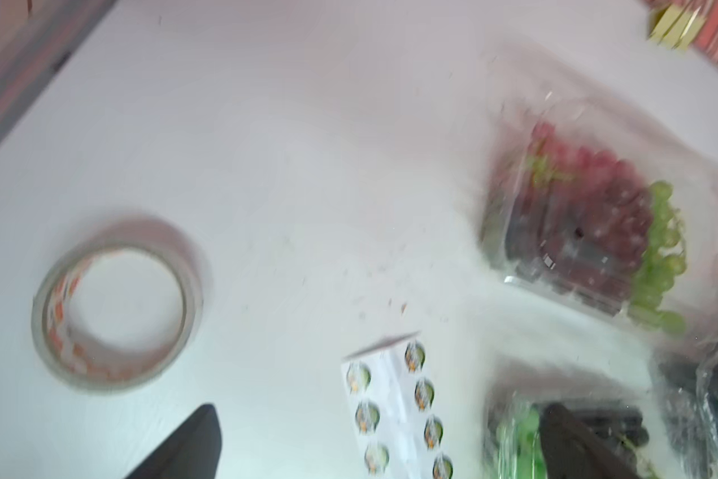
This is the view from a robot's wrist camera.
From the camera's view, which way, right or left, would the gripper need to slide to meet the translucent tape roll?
left
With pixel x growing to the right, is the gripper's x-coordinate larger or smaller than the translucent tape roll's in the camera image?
larger
